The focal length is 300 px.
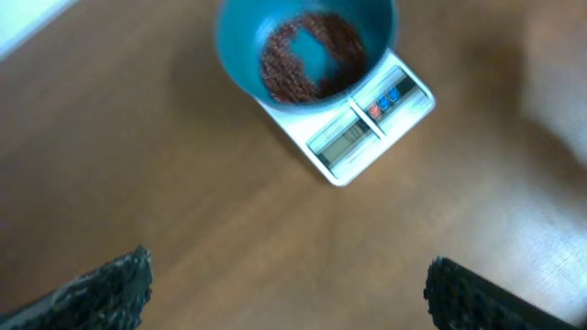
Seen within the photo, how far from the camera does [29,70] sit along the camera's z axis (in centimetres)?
43.8

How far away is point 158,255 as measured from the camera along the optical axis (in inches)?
13.94

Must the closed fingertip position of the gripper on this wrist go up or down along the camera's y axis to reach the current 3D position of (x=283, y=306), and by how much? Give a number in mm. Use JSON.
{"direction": "down", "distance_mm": 120}

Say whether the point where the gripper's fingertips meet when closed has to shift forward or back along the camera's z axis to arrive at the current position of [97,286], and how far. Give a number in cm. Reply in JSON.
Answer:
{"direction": "back", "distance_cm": 2.5}

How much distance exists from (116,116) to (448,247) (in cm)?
44.3

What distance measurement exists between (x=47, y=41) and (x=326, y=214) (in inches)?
19.18

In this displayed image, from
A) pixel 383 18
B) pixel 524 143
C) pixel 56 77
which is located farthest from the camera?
pixel 56 77

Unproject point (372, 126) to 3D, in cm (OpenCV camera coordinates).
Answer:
(8.8, -4.5, 33.5)

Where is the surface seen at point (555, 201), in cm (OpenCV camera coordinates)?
(27.6, 3.7, 31.1)

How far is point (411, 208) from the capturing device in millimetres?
328

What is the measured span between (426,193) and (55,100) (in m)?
0.511

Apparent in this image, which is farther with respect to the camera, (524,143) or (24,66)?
(24,66)

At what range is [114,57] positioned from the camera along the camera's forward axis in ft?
1.388

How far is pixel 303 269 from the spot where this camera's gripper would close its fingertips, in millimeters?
248

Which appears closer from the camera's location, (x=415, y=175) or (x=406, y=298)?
(x=406, y=298)

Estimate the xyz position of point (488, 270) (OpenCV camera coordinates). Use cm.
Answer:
(20.1, 10.9, 30.6)

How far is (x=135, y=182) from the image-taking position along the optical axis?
1.239 ft

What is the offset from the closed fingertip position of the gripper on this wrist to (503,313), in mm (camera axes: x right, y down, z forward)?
(48, -1, -30)

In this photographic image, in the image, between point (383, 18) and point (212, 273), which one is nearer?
point (383, 18)

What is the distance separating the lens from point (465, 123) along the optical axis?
0.339 metres

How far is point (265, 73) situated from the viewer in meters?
0.338

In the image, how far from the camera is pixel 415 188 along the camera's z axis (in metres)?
0.332

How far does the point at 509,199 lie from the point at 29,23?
68.9cm

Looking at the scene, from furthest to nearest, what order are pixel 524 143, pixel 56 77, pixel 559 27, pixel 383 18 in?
pixel 56 77 > pixel 559 27 > pixel 524 143 > pixel 383 18

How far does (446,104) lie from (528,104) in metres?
0.089

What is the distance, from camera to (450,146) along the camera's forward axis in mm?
336

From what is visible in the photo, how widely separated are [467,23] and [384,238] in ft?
0.929
